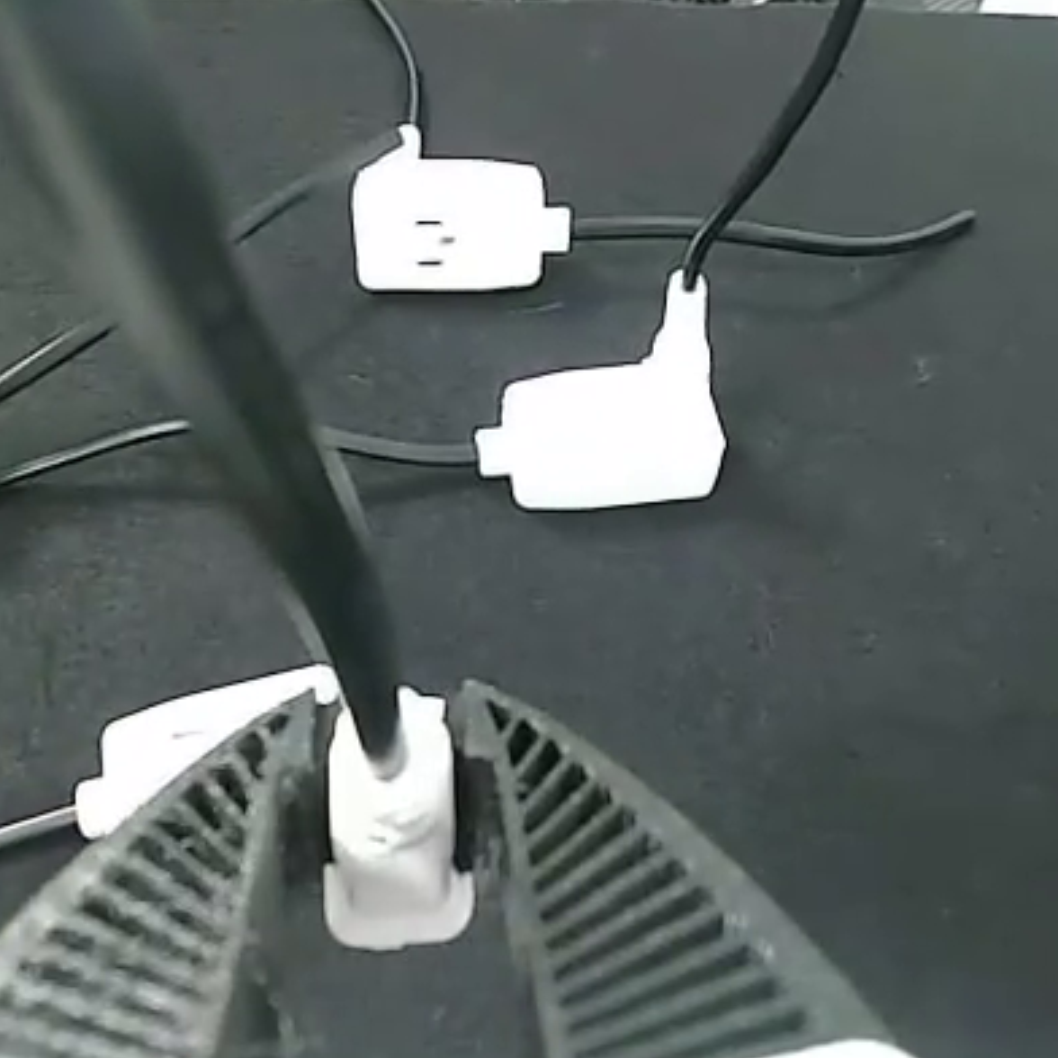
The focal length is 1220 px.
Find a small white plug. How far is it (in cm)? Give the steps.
Pixel: (443, 225)
Endpoints: (461, 160), (461, 290)
Apparent size = 290 − 160 = 130 px
Actual size ≈ 3.2 cm
Depth = focal length × actual size / apparent size = 1220 × 3.2 / 130 = 30.0 cm
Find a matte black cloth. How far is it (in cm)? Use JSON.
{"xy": [989, 651], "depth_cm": 27.3}
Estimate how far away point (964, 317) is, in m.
0.330
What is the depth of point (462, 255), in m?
0.320
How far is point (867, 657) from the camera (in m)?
0.272
